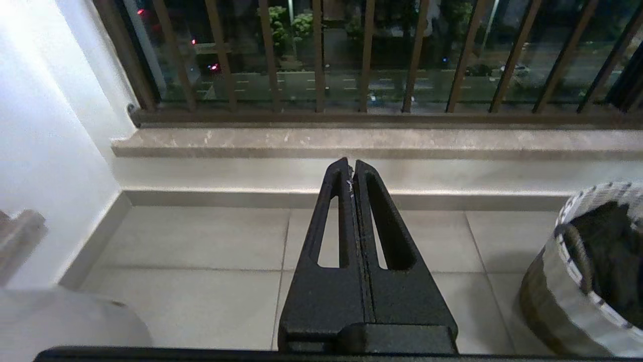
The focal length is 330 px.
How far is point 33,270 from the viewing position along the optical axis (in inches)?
31.52

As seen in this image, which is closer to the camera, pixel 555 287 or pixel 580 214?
pixel 555 287

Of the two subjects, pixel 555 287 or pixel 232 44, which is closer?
pixel 555 287

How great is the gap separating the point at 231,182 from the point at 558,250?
33.83 inches

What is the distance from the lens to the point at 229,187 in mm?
1059

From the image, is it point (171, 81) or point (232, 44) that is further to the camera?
point (171, 81)

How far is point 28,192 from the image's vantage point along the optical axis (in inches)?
30.56

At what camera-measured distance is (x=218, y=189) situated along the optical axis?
1.061m

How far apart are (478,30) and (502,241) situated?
0.602 metres

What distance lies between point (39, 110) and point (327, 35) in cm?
72.0

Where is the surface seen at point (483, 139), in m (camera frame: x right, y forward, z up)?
(0.456, 0.921, 0.119)

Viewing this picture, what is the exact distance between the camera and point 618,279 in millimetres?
577

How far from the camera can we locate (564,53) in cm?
80.8

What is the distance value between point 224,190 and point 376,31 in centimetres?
64.6

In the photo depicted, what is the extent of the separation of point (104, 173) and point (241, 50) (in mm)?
574

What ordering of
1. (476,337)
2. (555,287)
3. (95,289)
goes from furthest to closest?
(95,289) → (476,337) → (555,287)

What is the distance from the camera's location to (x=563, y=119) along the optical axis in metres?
0.917

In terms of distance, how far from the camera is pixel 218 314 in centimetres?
84.8

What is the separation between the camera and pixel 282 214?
3.549 ft

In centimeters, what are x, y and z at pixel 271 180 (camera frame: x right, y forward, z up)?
(-15.7, 103.2, 0.6)

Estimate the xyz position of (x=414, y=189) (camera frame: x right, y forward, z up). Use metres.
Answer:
(0.292, 1.036, -0.023)

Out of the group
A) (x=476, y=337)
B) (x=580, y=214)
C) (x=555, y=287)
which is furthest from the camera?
(x=476, y=337)

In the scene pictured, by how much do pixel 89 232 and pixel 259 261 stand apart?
0.507 metres
